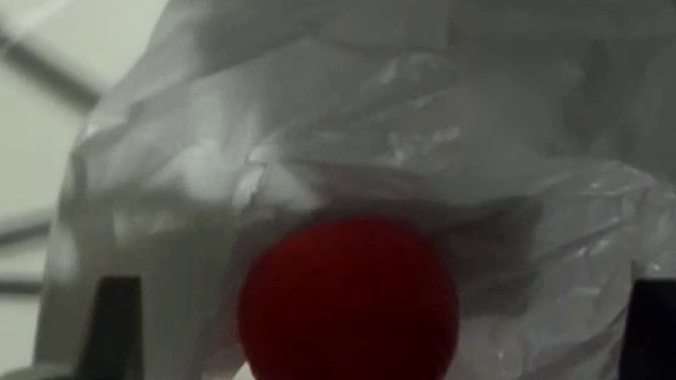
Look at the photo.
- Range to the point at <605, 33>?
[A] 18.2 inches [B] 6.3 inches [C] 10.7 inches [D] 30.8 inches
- [B] 6.3 inches
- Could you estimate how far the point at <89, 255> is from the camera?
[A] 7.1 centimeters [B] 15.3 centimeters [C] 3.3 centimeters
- [B] 15.3 centimeters
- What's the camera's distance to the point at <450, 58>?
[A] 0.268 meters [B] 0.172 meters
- [B] 0.172 meters
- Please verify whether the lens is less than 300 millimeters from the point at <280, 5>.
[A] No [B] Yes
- [B] Yes
